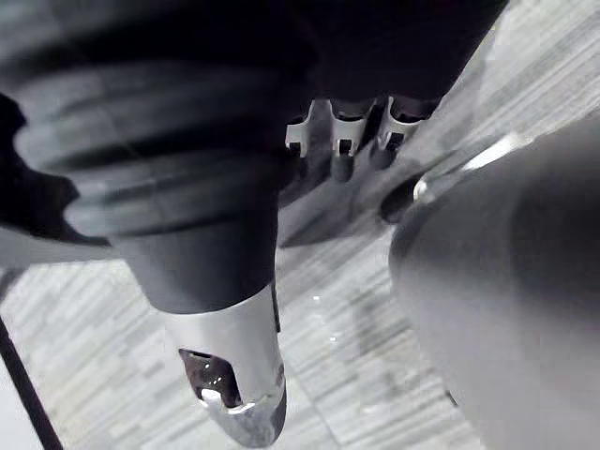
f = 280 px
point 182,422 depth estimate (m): 0.797
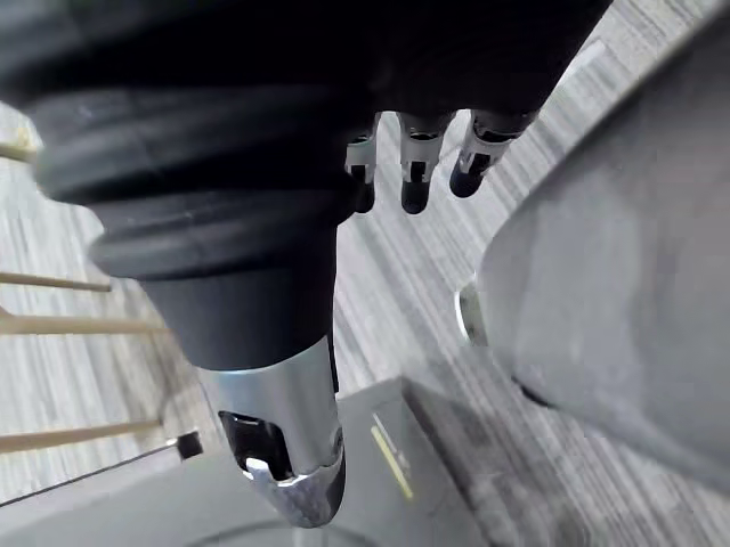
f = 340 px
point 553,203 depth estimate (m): 0.122
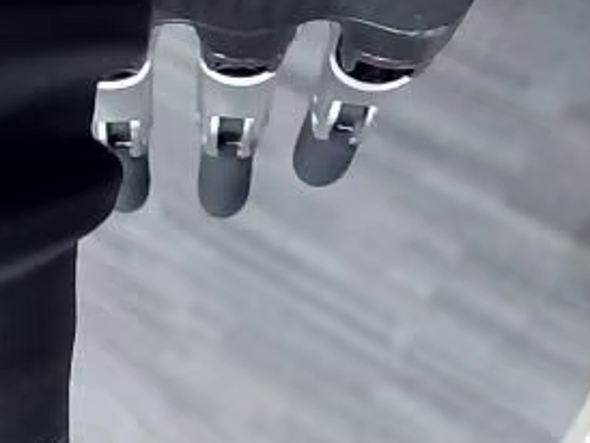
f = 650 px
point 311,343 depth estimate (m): 1.256
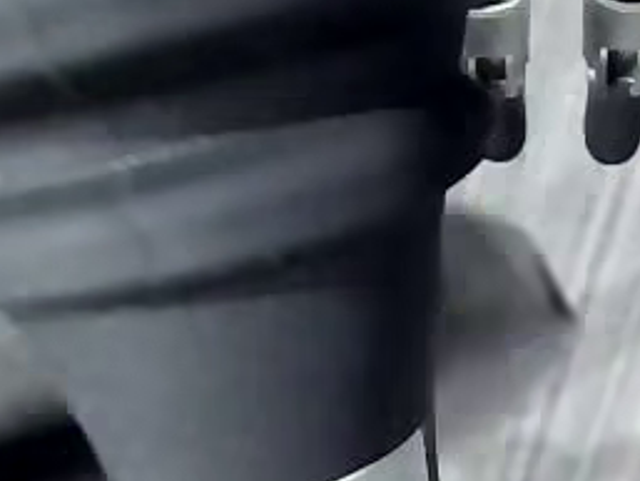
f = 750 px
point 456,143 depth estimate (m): 0.062
